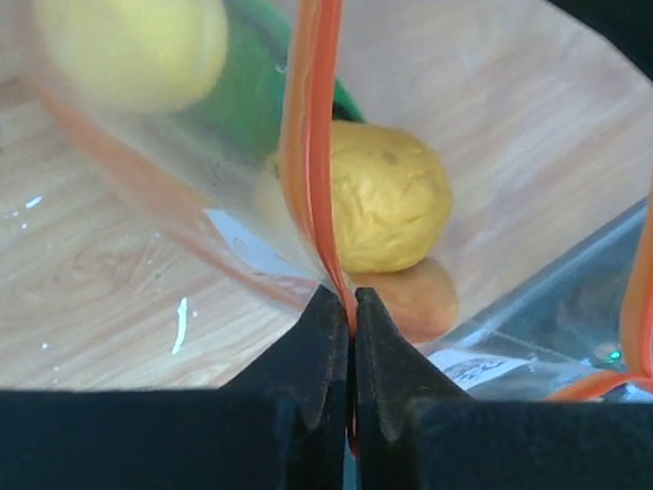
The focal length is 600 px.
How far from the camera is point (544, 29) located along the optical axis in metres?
0.438

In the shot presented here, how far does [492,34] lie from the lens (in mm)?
420

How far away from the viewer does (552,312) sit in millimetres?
485

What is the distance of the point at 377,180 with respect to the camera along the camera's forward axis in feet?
0.700

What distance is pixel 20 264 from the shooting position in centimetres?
32.2

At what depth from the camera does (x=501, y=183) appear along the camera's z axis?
0.445 m

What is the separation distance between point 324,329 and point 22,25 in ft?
0.914

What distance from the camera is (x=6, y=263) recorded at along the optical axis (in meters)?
0.319

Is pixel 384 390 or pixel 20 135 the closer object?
pixel 384 390

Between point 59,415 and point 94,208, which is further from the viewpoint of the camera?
point 94,208

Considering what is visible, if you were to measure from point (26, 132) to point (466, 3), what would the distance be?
29.1 centimetres

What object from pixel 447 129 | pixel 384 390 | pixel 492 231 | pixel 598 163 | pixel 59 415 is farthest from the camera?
pixel 598 163

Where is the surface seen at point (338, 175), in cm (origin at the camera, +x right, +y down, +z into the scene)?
(0.5, -2.4, 21.1)

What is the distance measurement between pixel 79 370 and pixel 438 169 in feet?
0.774

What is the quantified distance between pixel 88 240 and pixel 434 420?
330 millimetres

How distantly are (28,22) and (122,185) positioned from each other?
0.094 metres

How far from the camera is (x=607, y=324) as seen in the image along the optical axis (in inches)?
18.81

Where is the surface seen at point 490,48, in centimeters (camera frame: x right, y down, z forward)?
(11.9, -14.2, 42.1)

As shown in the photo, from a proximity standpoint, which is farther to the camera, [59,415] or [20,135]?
[20,135]

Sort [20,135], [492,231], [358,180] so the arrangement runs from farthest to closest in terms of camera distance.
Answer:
1. [492,231]
2. [20,135]
3. [358,180]

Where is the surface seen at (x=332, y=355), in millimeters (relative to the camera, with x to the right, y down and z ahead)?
(1, 17, 95)

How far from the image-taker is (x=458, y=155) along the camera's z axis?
42.5 centimetres
